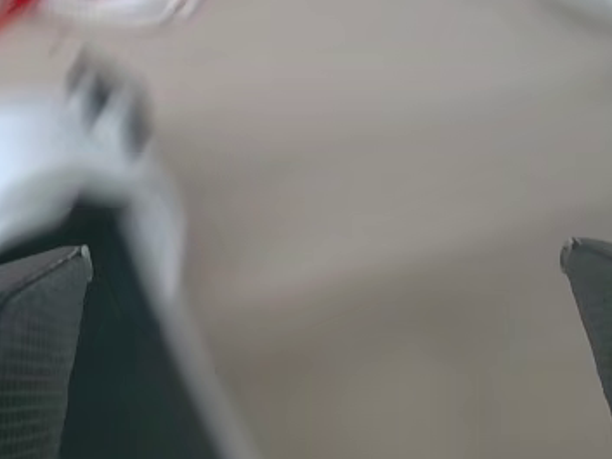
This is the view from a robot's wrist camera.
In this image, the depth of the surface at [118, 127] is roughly 19.3 cm.
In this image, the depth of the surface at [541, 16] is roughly 33.4 cm.
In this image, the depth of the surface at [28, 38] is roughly 37.8 cm.
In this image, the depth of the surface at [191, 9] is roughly 38.5 cm.
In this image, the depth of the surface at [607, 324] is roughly 9.4 cm.
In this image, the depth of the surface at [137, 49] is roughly 35.4 cm.
